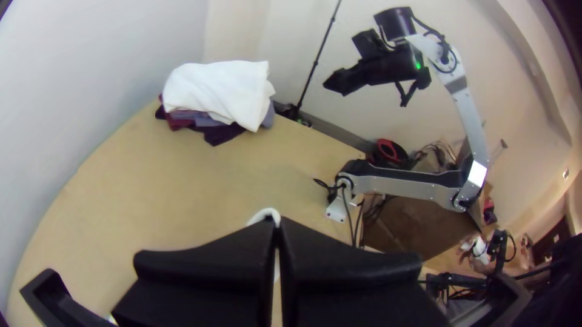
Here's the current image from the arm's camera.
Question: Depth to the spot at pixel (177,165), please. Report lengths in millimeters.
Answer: 492 millimeters.

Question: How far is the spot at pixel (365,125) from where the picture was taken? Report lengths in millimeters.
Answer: 2068 millimeters.

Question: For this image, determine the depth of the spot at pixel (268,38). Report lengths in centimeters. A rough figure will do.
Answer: 164 centimeters.

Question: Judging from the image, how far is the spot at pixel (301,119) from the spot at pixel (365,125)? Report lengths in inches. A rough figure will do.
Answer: 28 inches.

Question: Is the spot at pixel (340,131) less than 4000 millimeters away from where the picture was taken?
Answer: Yes.

